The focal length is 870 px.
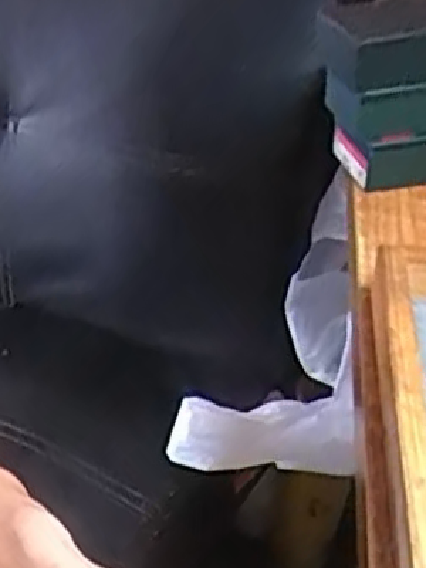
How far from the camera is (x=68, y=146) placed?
3.400 ft

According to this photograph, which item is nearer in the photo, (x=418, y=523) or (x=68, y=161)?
(x=418, y=523)

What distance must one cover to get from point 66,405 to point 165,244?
22.4cm

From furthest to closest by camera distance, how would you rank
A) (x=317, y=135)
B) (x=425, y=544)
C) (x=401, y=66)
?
1. (x=317, y=135)
2. (x=401, y=66)
3. (x=425, y=544)

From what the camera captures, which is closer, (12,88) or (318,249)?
(318,249)

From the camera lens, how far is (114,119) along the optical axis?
3.354 ft

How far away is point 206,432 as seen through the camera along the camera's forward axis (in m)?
0.795

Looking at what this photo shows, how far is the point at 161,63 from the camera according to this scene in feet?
3.235

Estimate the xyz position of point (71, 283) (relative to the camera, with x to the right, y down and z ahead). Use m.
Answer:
(-0.173, 0.000, 1.058)

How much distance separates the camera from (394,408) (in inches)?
13.84

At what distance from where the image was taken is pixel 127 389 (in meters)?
0.998

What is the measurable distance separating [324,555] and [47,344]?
0.446m

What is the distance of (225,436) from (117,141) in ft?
1.310

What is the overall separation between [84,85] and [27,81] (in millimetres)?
70

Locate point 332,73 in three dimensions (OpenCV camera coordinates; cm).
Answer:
(7.4, -12.9, 56.2)

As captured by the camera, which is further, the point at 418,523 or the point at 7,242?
the point at 7,242

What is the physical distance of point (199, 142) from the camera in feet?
3.275

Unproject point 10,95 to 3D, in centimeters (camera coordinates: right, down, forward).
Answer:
(-23.7, -21.7, 102.9)

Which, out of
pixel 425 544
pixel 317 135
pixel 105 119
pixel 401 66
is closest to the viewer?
pixel 425 544

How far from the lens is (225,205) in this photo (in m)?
0.995

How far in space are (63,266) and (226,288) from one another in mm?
207

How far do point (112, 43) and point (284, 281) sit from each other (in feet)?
1.061

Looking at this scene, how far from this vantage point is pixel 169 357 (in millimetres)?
1020
